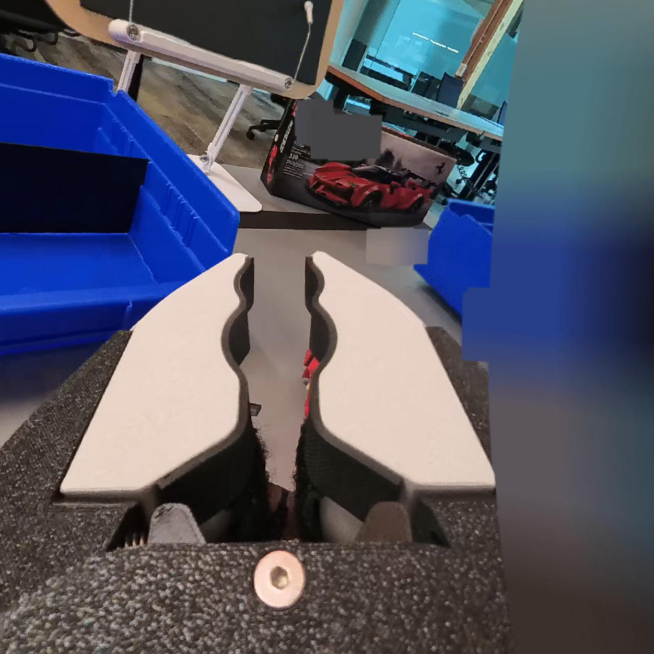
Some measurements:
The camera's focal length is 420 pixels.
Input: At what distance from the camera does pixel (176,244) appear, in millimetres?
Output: 307mm
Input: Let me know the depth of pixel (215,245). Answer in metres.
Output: 0.275m
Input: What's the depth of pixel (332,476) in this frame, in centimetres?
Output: 7.6cm
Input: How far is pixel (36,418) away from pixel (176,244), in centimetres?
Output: 25.6cm
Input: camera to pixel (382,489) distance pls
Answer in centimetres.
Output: 7.0cm
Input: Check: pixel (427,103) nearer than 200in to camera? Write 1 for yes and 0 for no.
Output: 1
